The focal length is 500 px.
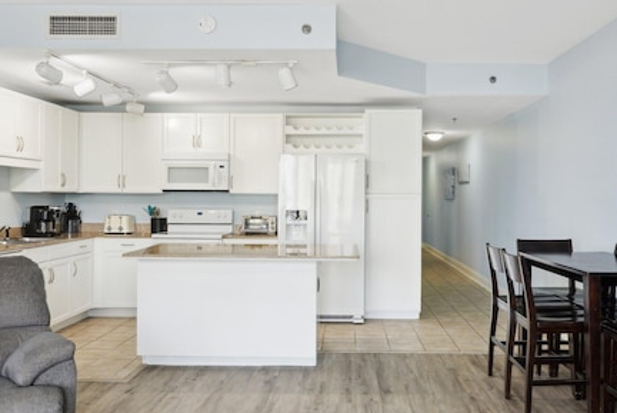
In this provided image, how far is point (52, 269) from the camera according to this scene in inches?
181

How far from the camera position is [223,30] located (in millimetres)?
3522

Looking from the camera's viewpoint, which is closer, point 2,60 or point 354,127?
point 2,60

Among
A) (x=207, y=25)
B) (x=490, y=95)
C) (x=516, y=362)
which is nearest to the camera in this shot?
(x=516, y=362)

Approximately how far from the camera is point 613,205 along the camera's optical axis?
3529 millimetres

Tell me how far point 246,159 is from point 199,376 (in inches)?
98.9

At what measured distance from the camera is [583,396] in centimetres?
306

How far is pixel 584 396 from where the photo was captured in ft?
10.0

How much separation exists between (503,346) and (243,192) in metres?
3.16

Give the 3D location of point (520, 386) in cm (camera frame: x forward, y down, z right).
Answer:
(327, 120, 141)

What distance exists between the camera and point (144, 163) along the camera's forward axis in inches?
215

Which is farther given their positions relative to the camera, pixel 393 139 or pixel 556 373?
pixel 393 139

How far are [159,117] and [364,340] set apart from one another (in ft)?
10.3

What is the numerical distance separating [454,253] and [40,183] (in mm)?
6635

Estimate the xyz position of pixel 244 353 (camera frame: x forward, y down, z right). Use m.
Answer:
(3.65, 1.06, -0.45)

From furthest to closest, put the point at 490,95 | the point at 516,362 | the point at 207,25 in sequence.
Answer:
the point at 490,95 > the point at 207,25 > the point at 516,362

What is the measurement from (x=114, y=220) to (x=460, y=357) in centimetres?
386

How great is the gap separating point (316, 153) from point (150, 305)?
224 cm

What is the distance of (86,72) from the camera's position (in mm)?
4212

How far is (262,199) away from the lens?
18.7 ft

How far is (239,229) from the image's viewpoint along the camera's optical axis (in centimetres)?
565

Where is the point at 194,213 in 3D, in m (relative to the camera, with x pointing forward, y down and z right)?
(5.50, 0.08, -1.22)
